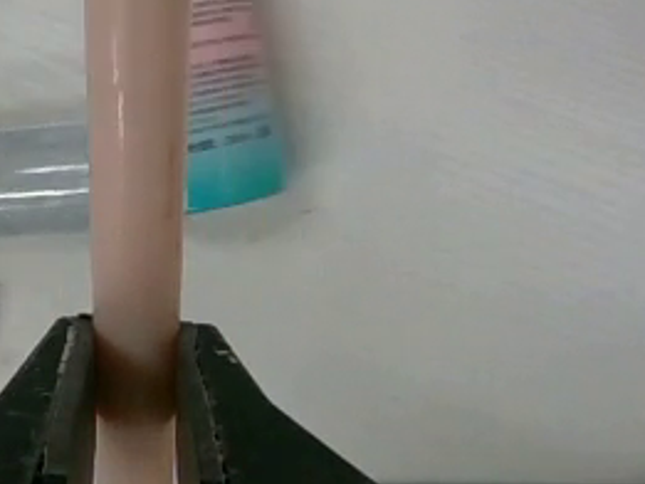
Quick one: point x=28, y=95 nearer the lens than point x=196, y=124? no
Tell me whether point x=258, y=107 is closer to the camera than point x=55, y=243. yes
Estimate, in the real 3D scene, the distance from point x=371, y=277 to point x=55, y=243. Use a full sentence. The segment joining point x=371, y=277 and point x=55, y=243 has a length of 0.103 meters.
depth from camera for point x=611, y=191
Use a full sentence. The distance from the camera to point x=611, y=191 is 0.301 meters.
I'd like the distance from the camera to point x=371, y=277. Use a full sentence. Point x=371, y=277 appears at a camera distance of 0.310 meters.
